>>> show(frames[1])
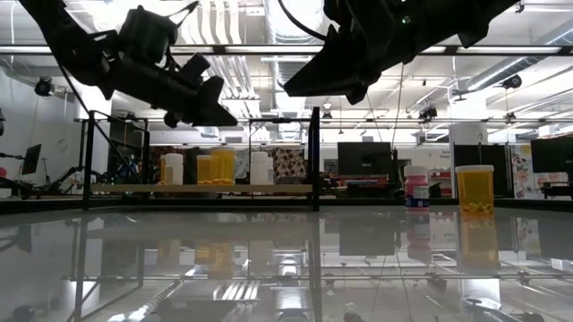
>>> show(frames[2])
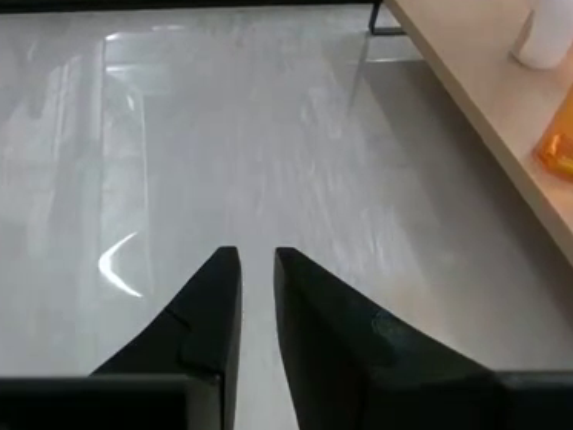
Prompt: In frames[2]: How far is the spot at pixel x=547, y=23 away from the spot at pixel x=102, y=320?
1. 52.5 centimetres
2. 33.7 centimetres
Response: 2

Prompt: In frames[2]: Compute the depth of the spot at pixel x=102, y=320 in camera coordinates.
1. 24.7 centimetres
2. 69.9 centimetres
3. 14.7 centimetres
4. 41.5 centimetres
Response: 1

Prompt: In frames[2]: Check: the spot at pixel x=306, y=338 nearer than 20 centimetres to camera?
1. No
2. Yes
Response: 2

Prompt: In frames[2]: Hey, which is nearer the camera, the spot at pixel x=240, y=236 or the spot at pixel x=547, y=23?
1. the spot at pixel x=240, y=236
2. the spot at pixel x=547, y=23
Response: 1

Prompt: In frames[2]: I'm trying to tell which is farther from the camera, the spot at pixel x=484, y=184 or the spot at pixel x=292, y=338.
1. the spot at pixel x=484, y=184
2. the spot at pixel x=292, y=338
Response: 1

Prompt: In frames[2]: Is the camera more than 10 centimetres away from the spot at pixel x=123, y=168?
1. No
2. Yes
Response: 2

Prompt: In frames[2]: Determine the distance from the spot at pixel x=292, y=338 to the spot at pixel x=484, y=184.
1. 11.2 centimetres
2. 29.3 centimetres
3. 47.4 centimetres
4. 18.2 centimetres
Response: 2

